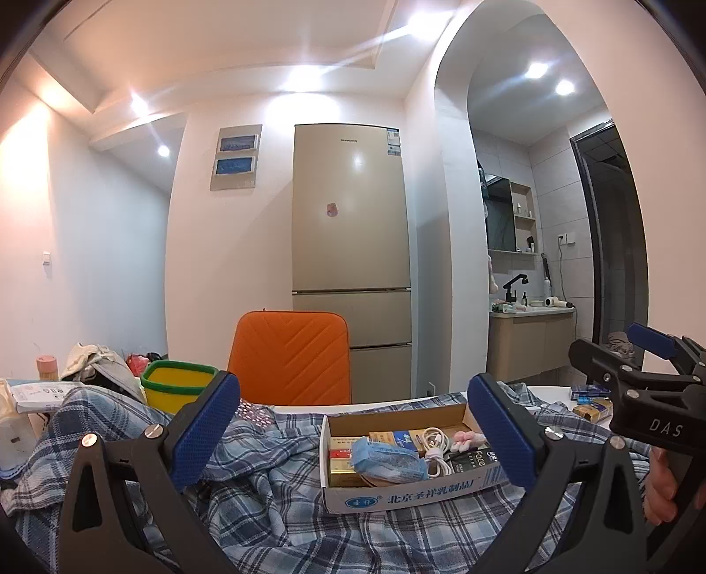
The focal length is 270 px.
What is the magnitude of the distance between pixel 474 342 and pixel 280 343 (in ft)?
3.428

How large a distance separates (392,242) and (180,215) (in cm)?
140.7

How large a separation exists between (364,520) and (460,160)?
1598mm

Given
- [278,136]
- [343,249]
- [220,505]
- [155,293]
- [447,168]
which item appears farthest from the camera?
[155,293]

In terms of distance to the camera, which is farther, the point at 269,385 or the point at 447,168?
the point at 447,168

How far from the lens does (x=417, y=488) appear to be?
0.698 ft

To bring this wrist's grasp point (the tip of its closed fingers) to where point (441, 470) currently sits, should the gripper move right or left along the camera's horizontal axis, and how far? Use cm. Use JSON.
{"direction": "right", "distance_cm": 10.6}

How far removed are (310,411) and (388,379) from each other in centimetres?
74.8

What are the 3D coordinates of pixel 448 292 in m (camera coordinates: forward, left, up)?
(1.347, -0.500, 0.013)

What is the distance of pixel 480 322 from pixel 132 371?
3050 mm

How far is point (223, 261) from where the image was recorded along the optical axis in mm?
1552

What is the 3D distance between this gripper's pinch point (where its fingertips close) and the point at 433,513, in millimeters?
220

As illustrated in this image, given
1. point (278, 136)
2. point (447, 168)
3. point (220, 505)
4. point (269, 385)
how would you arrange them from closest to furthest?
point (220, 505) < point (269, 385) < point (447, 168) < point (278, 136)

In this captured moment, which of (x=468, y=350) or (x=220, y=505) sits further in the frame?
(x=468, y=350)

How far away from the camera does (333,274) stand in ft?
3.745

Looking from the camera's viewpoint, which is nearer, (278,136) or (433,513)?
(433,513)

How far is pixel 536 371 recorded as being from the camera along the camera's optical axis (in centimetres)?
139.8

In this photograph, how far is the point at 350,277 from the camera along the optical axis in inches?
45.35

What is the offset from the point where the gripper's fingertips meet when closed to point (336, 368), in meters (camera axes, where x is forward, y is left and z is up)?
(0.544, 0.041, -0.151)

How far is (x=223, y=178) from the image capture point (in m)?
1.541

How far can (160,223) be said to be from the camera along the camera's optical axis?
114.38 inches

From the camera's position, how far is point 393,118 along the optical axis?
170.5 centimetres

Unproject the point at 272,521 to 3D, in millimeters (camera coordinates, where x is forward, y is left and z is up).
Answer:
(179, 75, -212)

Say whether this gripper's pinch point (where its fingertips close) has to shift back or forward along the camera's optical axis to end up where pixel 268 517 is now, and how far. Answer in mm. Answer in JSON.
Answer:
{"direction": "forward", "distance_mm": 69}

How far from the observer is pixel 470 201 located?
1.320 m

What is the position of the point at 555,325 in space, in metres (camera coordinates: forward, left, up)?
(1.402, -1.329, -0.200)

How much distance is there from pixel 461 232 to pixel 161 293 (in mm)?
3532
